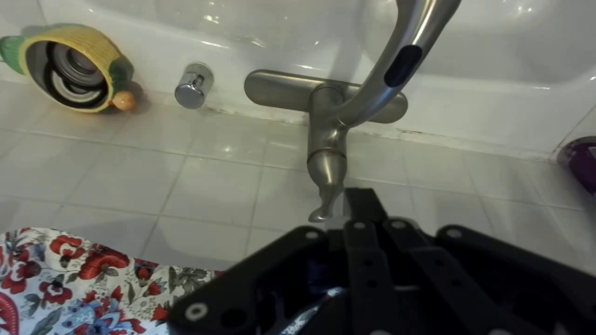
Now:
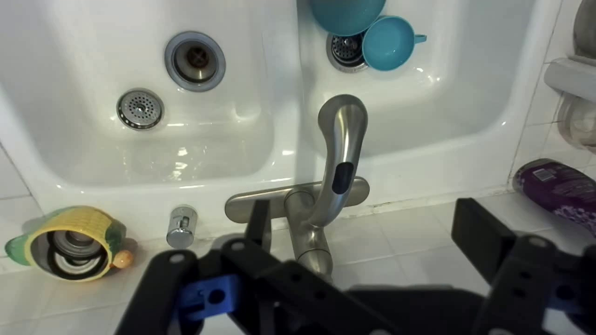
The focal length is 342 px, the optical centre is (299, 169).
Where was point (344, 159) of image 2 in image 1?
[415, 42]
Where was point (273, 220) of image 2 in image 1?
[291, 112]
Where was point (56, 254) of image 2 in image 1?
[53, 72]
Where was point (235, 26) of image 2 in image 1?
out of view
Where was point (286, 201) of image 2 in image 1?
[312, 94]
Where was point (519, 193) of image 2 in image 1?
[561, 166]
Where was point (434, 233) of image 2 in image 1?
[458, 178]
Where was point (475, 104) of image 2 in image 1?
[562, 51]
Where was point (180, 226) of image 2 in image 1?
[193, 83]
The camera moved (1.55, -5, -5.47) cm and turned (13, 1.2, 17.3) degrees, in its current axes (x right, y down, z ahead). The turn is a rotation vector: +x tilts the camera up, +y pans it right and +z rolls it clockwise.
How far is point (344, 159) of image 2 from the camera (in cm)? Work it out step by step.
Same point in image 1: (415, 42)
Lens distortion: small
Corrected for the turn = (415, 42) rotated by (-13, -1.2, -17.3) degrees = (371, 99)
Parallax in y = 99 - 159 = -60 px
Pixels from centre = 99 - 169 = -70 px
Depth = (focal length * move down - pixels from centre * move ahead) / parallax = (342 * (-5) - (-70) * (-5.47)) / (-60) = (-1710 - 382.9) / (-60) = -2092.9 / (-60) = 34.9 cm
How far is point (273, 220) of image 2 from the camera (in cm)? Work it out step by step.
Same point in image 1: (291, 112)
Lens distortion: small
Corrected for the turn = (291, 112) rotated by (-13, -1.2, -17.3) degrees = (279, 195)
Parallax in y = 195 - 220 = -25 px
Pixels from centre = 195 - 169 = 26 px
Depth = (focal length * move down - pixels from centre * move ahead) / parallax = (342 * (-5) - 26 * (-5.47)) / (-25) = (-1710 - (-142.22)) / (-25) = -1567.78 / (-25) = 62.7 cm
